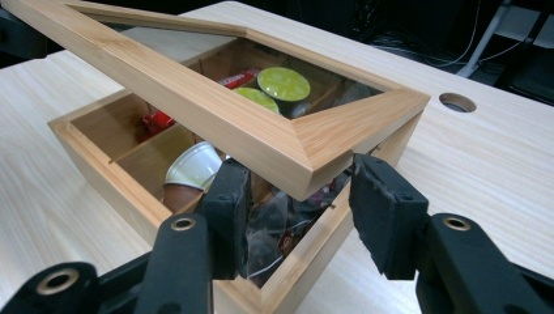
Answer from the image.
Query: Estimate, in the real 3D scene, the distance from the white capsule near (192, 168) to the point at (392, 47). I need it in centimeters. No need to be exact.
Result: My estimate is 210 centimeters.
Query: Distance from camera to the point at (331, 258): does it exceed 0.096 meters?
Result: Yes
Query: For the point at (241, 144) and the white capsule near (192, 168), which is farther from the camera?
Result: The white capsule near (192, 168) is further away.
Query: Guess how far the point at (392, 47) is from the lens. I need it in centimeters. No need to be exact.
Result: Around 198 centimeters.
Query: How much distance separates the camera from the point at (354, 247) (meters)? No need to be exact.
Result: 0.24 meters.
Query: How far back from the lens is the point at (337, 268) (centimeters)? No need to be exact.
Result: I'd estimate 23 centimeters.
